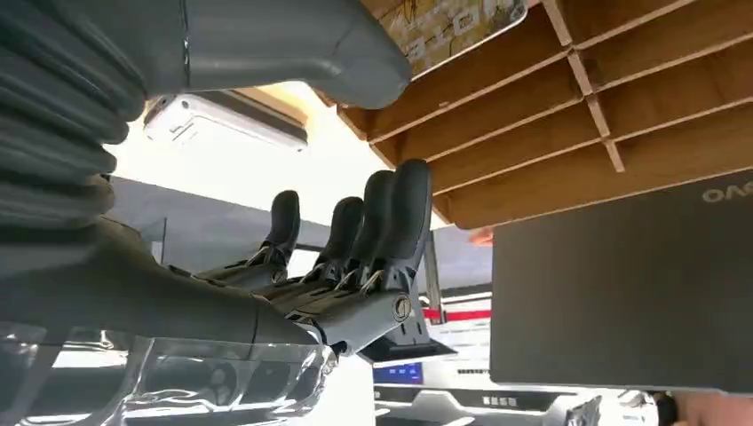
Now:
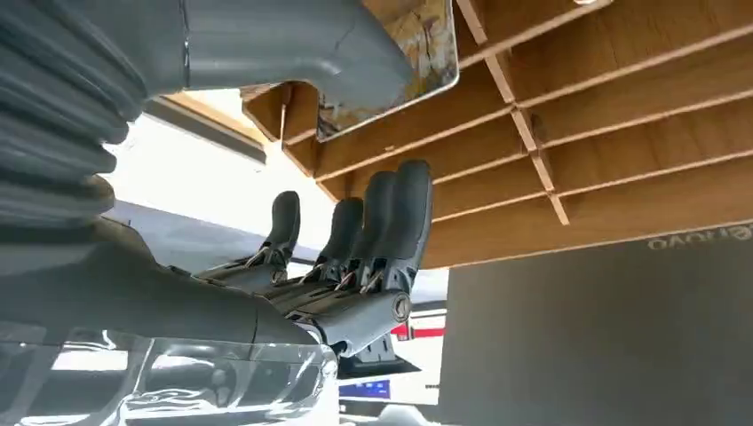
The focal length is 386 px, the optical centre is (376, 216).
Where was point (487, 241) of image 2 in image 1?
[540, 194]
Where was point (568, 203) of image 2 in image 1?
[624, 148]
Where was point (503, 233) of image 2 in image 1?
[555, 185]
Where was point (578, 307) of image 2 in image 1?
[631, 261]
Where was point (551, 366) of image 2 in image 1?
[607, 319]
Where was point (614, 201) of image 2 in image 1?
[672, 144]
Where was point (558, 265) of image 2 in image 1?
[607, 222]
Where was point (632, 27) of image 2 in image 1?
out of view
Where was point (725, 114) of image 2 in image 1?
out of view
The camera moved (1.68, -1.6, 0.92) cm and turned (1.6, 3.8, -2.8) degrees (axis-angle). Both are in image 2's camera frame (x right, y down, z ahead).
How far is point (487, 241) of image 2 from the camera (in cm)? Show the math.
Same point in image 1: (540, 194)
Lens distortion: small
Without the rotation = (540, 194) rotated by (-1.6, -3.8, 2.8) degrees = (511, 212)
Disparity in y = 212 − 241 = -29 px
Pixels from centre = 212 − 216 = -4 px
Depth = (focal length × move down − pixels from centre × move ahead) ÷ disparity = (386 × (-1.6) − (-4) × 0.92) ÷ (-29) = (-617.6 − (-3.68)) ÷ (-29) = -613.92 ÷ (-29) = 21.2 cm
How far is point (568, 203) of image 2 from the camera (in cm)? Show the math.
Same point in image 1: (624, 148)
Lens distortion: small
Without the rotation = (624, 148) rotated by (-1.6, -3.8, 2.8) degrees = (591, 173)
Disparity in y = 173 − 203 = -30 px
Pixels from centre = 173 − 216 = -43 px
Depth = (focal length × move down − pixels from centre × move ahead) ÷ disparity = (386 × (-1.6) − (-43) × 0.92) ÷ (-30) = (-617.6 − (-39.56)) ÷ (-30) = -578.04 ÷ (-30) = 19.3 cm
